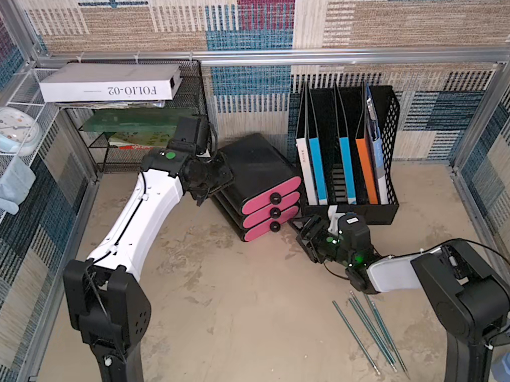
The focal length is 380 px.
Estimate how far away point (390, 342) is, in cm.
87.0
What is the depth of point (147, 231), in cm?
54.9
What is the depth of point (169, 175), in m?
0.598
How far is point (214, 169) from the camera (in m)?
0.794
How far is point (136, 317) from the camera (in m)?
0.519
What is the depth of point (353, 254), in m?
0.799
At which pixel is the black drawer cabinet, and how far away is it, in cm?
(258, 186), 94.6 cm
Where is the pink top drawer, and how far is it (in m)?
(271, 196), 0.947 m
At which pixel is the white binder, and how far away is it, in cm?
(305, 158), 90.4 cm
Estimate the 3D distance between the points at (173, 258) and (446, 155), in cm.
93.4
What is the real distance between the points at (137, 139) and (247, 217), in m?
0.359
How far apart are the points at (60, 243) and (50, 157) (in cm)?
24.3
